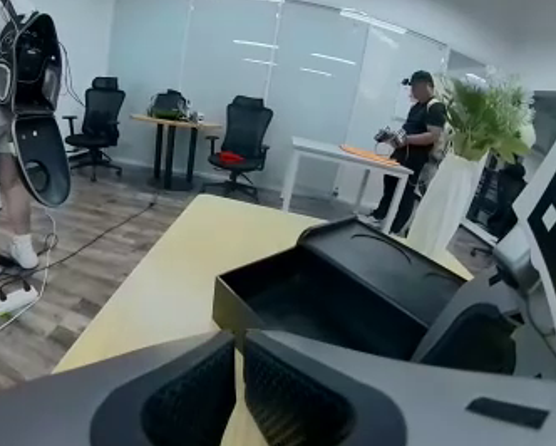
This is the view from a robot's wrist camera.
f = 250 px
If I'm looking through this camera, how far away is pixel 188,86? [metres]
It's about 2.879 metres away.

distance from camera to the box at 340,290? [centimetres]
Around 27.2 centimetres.

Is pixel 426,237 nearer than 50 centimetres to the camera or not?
yes

